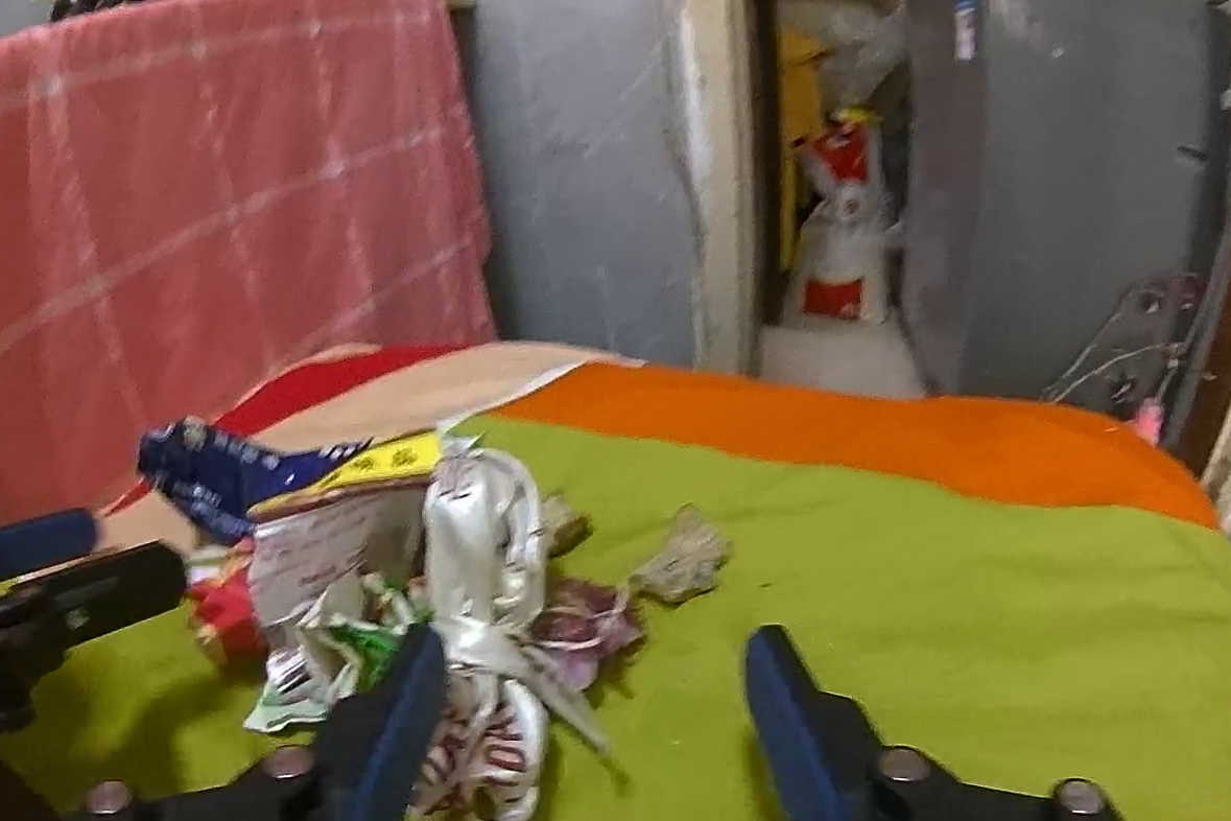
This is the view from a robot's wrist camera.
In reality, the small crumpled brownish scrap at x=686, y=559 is 2.1 centimeters wide.
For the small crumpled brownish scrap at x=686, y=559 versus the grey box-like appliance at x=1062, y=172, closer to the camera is the small crumpled brownish scrap.
